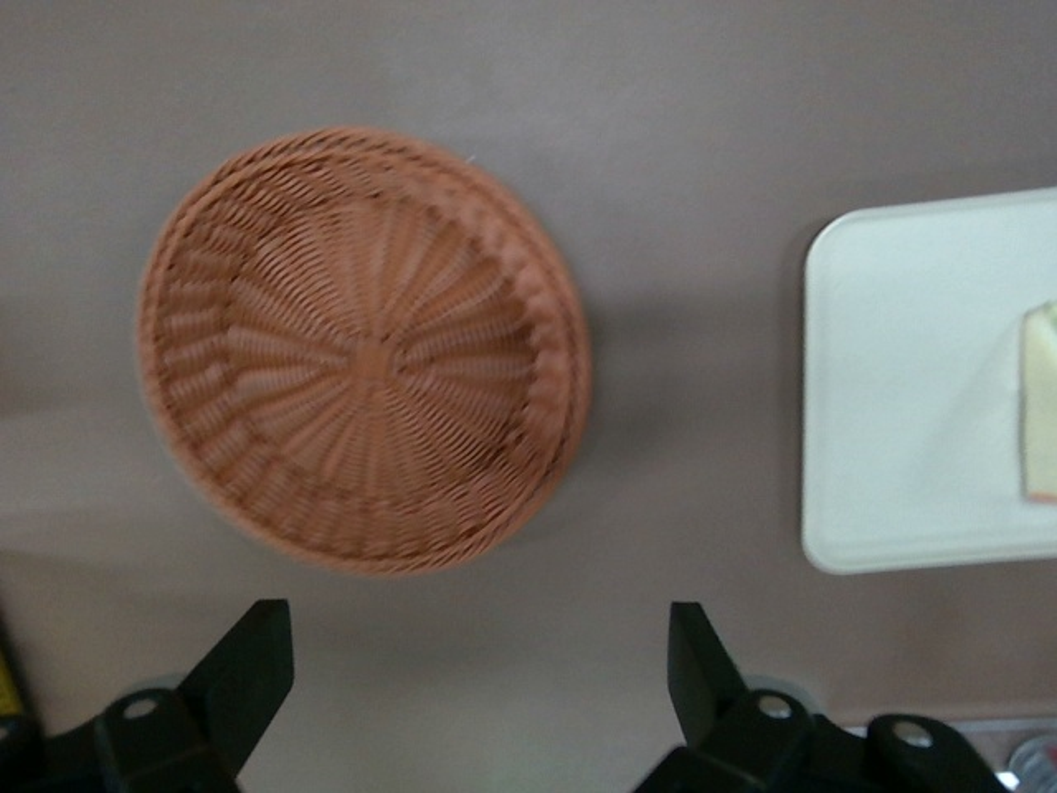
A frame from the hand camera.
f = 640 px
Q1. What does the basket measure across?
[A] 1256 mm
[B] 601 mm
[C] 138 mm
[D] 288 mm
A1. D

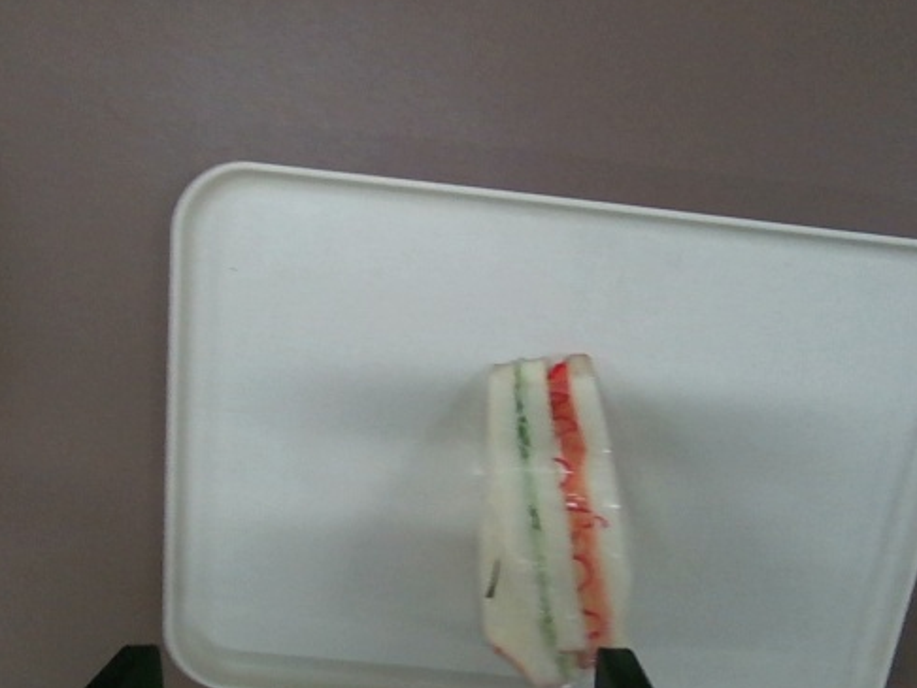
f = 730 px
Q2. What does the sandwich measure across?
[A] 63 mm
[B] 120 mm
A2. A

